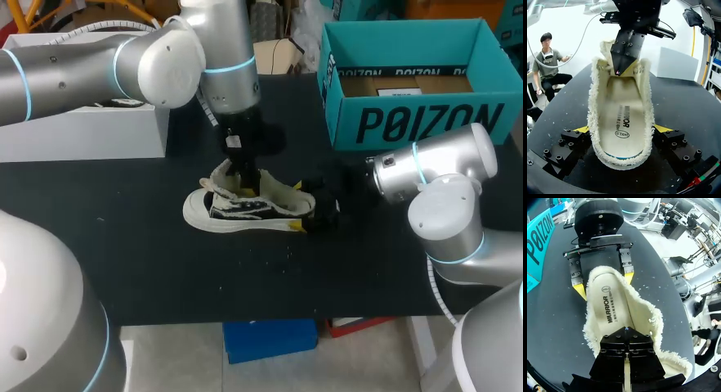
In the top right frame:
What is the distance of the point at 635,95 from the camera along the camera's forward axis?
179 millimetres

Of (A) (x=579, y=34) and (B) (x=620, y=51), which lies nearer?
(B) (x=620, y=51)

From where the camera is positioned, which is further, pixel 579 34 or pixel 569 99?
pixel 579 34

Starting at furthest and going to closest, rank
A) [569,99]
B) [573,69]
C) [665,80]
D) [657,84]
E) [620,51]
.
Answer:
[573,69], [665,80], [657,84], [569,99], [620,51]

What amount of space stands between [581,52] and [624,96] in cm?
143.7

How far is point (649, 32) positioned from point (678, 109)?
184 mm

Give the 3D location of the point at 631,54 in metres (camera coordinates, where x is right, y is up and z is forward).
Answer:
(0.012, 0.066, 0.121)

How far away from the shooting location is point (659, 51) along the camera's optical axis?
0.305 m

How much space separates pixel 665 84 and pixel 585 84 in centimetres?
29.5

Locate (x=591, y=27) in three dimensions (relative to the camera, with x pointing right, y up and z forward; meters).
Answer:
(-0.525, 1.099, 0.951)

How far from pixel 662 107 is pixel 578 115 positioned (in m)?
0.187

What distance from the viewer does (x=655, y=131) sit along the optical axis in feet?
0.290

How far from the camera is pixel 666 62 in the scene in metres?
0.328

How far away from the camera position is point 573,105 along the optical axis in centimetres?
17.4

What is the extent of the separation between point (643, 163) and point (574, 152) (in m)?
0.086

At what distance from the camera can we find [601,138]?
3.36 inches

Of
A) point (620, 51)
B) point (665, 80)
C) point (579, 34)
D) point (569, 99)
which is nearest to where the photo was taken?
point (620, 51)

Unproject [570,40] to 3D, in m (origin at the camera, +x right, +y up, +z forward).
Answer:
(-0.915, 0.972, 1.016)

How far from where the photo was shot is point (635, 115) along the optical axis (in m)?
0.133

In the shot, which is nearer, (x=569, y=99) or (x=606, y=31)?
(x=569, y=99)

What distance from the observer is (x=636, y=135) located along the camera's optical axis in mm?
99

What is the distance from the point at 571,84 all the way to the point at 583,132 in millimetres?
262

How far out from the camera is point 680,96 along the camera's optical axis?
0.236 m
